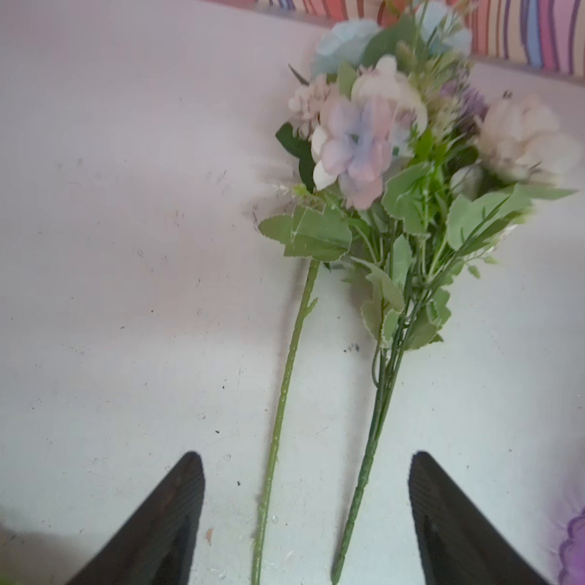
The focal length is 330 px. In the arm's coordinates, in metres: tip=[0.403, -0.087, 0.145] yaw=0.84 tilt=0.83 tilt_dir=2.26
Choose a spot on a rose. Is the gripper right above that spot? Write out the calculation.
Rose: pixel (525, 149)
Spot straight below the gripper: (270, 444)
Error right in the picture ≈ 0.114 m
Error up in the picture ≈ 0.132 m
Picture right, in the arm's axes = (cos(yaw), sin(yaw)) = (cos(0.84), sin(0.84)) = (0.667, 0.745)
Picture up, in the arm's axes = (-sin(yaw), cos(yaw)) = (-0.745, 0.667)
Move = error right * picture right + error up * picture up = 0.114 * (0.667, 0.745) + 0.132 * (-0.745, 0.667) = (-0.022, 0.173) m
New position = tip + move = (0.403, -0.087) + (-0.022, 0.173) = (0.381, 0.086) m
Distance to move = sqrt((-0.022)^2 + 0.173^2) = 0.174 m
Lined up (within 0.02 m)? 0.174 >= 0.02, so no
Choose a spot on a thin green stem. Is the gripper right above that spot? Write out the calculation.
Thin green stem: pixel (304, 309)
Spot straight below the gripper: (270, 444)
Error right in the picture ≈ 0.021 m
Error up in the picture ≈ 0.083 m
Picture right, in the arm's axes = (cos(yaw), sin(yaw)) = (cos(0.84), sin(0.84)) = (0.667, 0.745)
Picture up, in the arm's axes = (-sin(yaw), cos(yaw)) = (-0.745, 0.667)
Move = error right * picture right + error up * picture up = 0.021 * (0.667, 0.745) + 0.083 * (-0.745, 0.667) = (-0.048, 0.071) m
New position = tip + move = (0.403, -0.087) + (-0.048, 0.071) = (0.355, -0.016) m
Distance to move = sqrt((-0.048)^2 + 0.071^2) = 0.086 m
Lined up (within 0.02 m)? 0.086 >= 0.02, so no
